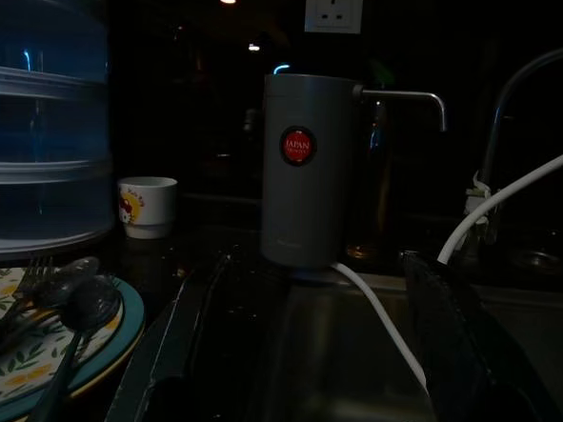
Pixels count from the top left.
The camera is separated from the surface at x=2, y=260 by 17.5 inches.
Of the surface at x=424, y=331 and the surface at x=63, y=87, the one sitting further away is the surface at x=63, y=87.
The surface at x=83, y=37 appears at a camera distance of 19.0 inches.
